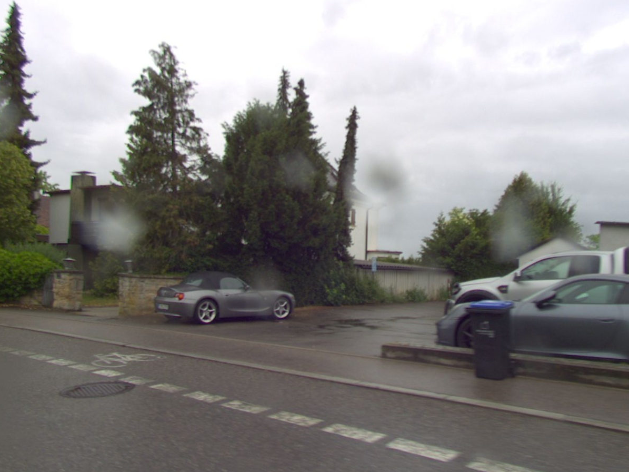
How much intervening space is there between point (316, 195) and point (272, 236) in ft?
6.45

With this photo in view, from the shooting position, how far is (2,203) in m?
21.5

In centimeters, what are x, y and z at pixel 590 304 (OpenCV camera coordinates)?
(350, 85, 662)

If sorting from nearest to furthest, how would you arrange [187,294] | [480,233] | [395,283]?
1. [187,294]
2. [395,283]
3. [480,233]

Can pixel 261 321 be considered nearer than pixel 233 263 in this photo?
Yes

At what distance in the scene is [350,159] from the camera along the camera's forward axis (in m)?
19.9

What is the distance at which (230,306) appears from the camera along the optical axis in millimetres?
13365

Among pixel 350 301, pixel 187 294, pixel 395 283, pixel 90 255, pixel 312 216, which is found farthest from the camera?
pixel 90 255

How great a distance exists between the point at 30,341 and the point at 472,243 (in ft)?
62.6

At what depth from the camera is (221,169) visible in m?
16.1

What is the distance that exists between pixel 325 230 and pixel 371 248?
21106 mm

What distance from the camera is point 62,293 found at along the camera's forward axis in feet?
57.9

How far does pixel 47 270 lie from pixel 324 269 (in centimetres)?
991

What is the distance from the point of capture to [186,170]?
16103 mm

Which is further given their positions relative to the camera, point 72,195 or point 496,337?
point 72,195

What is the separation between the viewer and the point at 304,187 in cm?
1544

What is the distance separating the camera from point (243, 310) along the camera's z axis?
1372 centimetres

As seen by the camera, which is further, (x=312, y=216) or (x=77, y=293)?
(x=77, y=293)

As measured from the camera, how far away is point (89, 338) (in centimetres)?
1049

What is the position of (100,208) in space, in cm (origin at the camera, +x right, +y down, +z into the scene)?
(-1161, -143, 2871)

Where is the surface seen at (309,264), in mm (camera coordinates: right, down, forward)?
(-182, 952, 18069)

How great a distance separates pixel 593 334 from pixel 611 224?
8.73 metres

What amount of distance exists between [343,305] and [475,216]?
1024 centimetres
